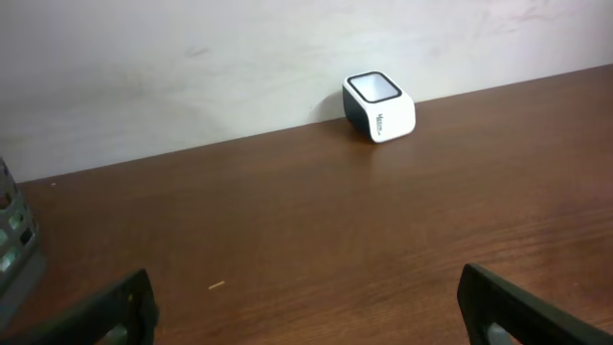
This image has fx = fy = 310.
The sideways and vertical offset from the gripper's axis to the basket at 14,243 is 30.7 cm to the left and 13.6 cm down.
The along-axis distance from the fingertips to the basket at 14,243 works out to 18.6 cm.
